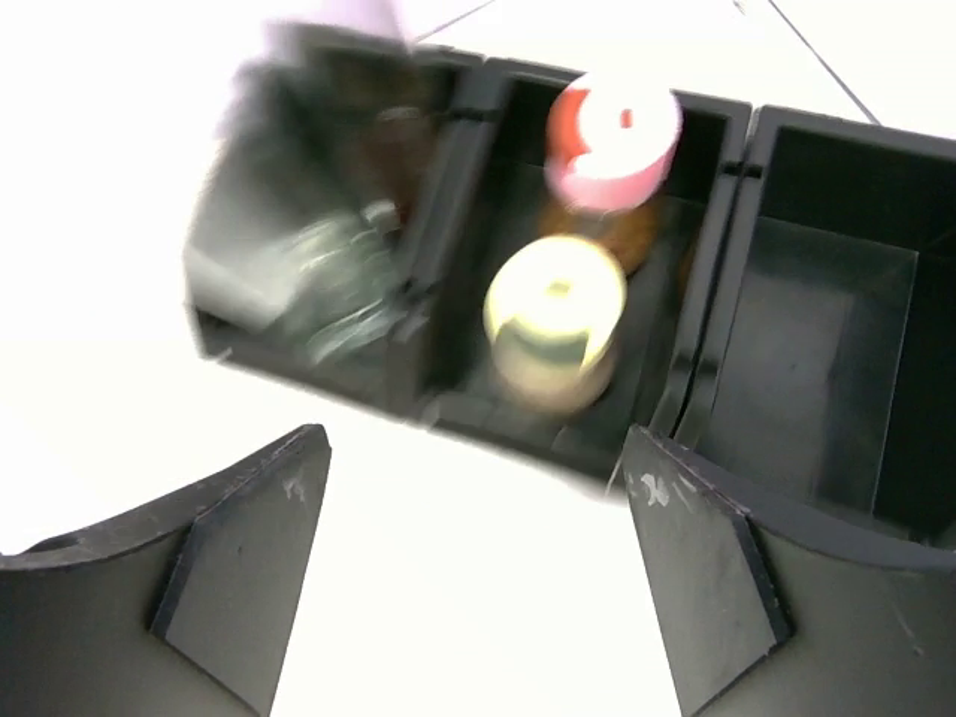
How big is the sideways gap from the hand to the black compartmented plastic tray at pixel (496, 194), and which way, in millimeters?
11 millimeters to the right

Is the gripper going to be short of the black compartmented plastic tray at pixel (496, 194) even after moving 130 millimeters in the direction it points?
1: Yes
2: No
1

